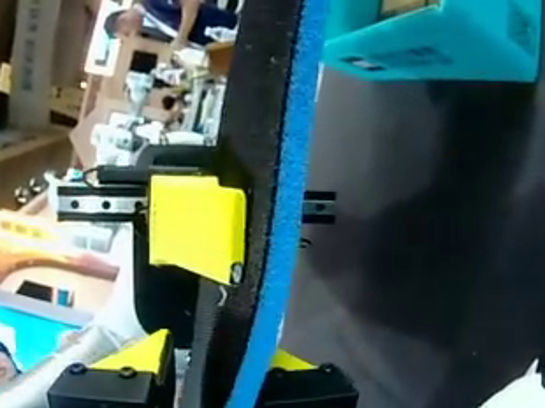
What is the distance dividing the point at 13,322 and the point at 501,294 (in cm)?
156.4

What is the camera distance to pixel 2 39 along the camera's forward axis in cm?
507.1

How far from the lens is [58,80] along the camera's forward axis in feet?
18.523

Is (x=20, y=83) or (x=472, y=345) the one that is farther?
(x=20, y=83)

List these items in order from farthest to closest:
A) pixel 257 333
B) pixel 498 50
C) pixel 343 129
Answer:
pixel 343 129, pixel 498 50, pixel 257 333

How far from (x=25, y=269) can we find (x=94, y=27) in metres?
4.375

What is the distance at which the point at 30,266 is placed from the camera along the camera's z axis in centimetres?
393.0

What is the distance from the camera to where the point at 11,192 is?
16.543 ft

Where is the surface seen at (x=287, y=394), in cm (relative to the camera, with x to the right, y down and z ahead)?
(0.5, 4.3, 7.7)

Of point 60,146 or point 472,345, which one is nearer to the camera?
point 472,345

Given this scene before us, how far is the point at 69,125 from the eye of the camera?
6.161 meters

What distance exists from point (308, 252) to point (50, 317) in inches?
43.90

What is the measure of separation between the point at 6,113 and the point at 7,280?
153.99 inches

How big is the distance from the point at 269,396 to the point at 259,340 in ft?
0.082

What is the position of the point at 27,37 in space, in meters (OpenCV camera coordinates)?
(-4.179, -2.978, 4.968)

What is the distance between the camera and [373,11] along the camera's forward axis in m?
0.582

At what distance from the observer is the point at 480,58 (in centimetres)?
30.2

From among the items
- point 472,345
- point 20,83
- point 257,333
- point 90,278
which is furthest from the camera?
point 20,83

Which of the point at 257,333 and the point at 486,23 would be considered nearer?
the point at 257,333

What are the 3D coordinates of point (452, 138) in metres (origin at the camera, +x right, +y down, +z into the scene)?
(0.218, -0.076, 0.402)

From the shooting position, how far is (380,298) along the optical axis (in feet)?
1.576

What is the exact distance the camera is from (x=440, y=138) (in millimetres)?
424

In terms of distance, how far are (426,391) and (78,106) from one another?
6.957 m
